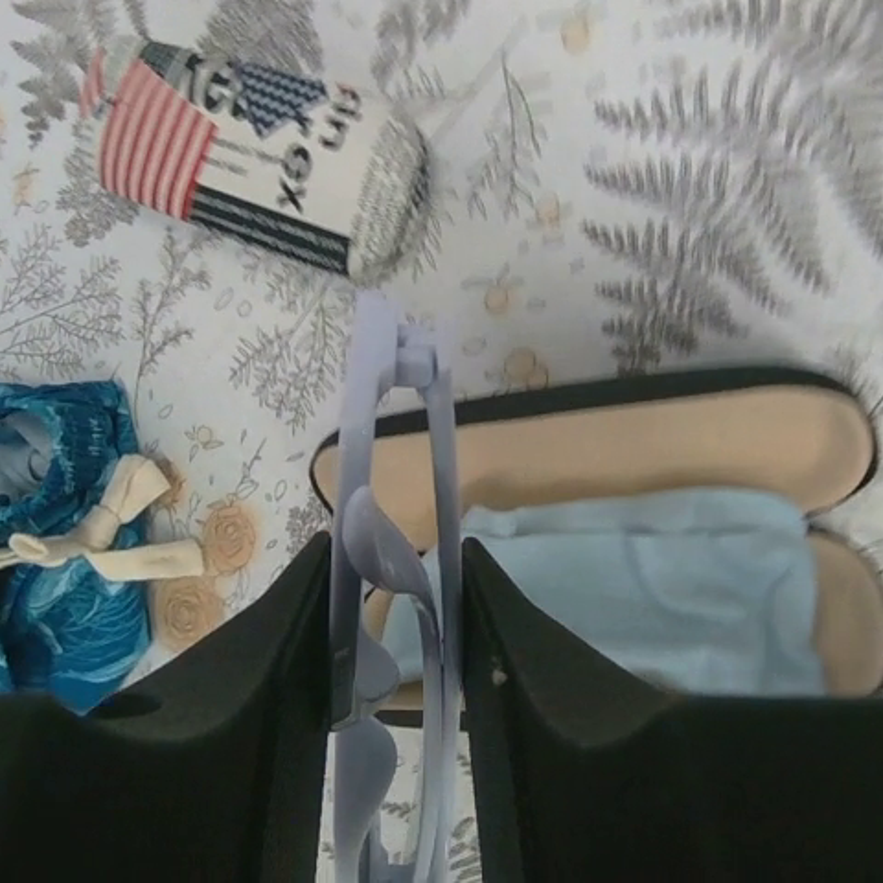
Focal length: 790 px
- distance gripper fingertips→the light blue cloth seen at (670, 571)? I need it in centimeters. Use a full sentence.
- From the fingertips, the distance to the light blue cloth seen at (670, 571) comes to 11.1 cm.
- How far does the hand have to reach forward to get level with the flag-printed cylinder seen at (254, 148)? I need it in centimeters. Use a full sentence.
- In the gripper's forward direction, the gap from the tips to the flag-printed cylinder seen at (254, 148) measures 16.7 cm.
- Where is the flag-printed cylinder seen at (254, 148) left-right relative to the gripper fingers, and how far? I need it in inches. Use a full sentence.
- Relative to the jaws, the side-to-side position of the flag-printed cylinder seen at (254, 148) is 2.0 in left.
